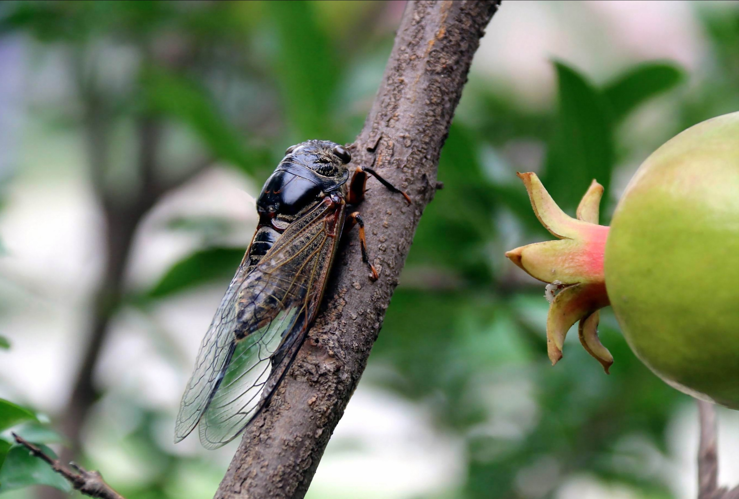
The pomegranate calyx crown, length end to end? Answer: 3.4 cm
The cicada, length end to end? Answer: 6.7 cm
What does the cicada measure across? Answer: 1.8 cm
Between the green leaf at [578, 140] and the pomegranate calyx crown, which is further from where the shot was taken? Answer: the green leaf
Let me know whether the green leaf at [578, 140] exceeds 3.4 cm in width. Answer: no
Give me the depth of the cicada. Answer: 17.6 cm
